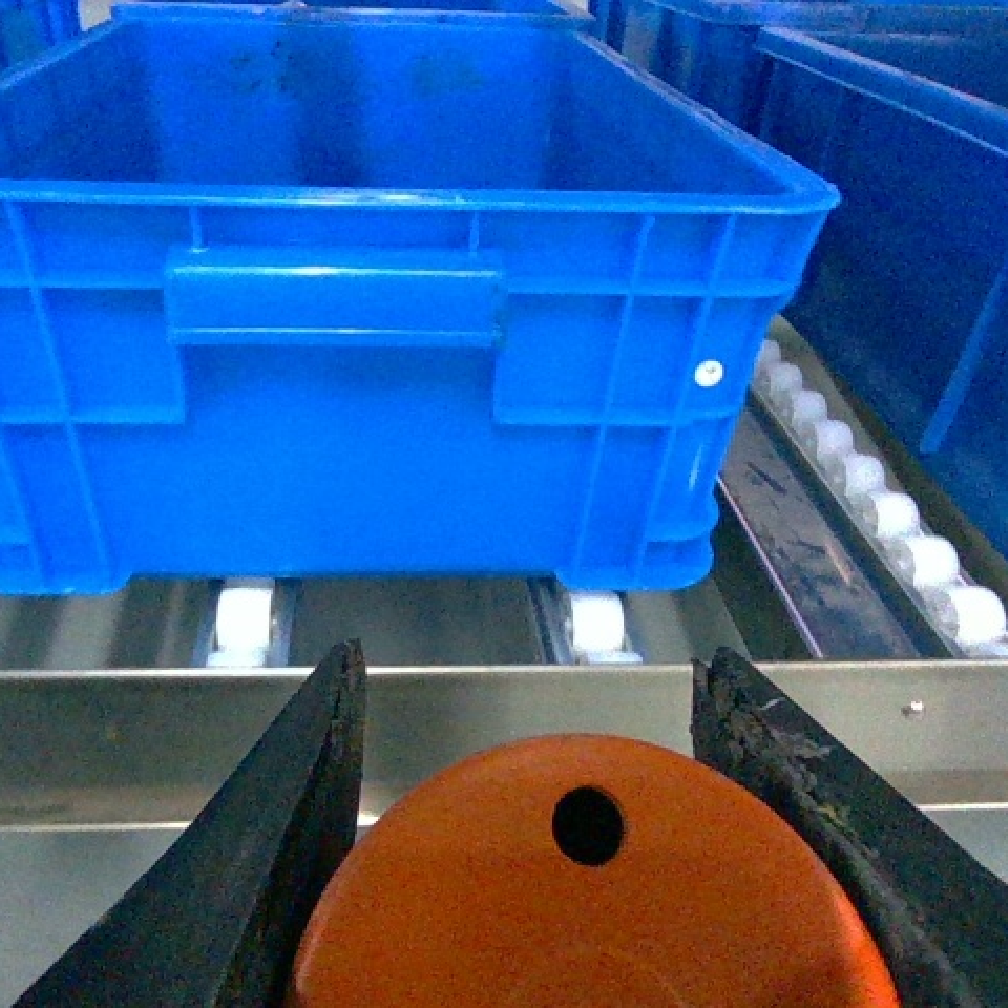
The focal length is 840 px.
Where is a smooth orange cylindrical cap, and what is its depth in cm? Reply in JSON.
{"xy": [563, 870], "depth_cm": 6.3}
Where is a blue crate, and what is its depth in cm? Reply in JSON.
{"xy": [360, 303], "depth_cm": 25.3}
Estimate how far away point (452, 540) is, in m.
0.326
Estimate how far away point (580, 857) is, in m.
0.065
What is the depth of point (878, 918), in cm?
6.2
